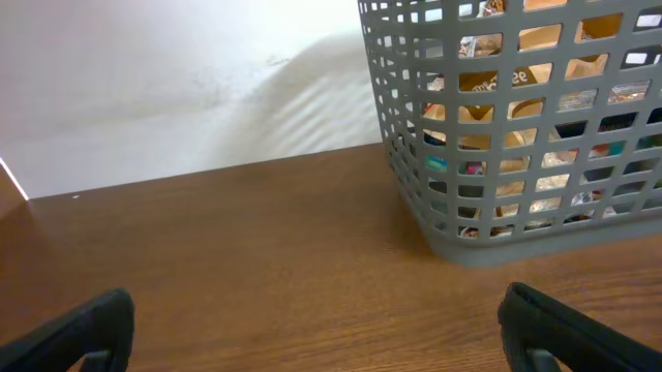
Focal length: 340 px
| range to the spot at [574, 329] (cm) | 7 |
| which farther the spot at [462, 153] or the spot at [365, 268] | spot at [365, 268] |
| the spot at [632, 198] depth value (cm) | 29 |
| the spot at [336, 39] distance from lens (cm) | 54 |
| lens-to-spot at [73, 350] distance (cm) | 7 |
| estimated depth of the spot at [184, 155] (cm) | 62 |
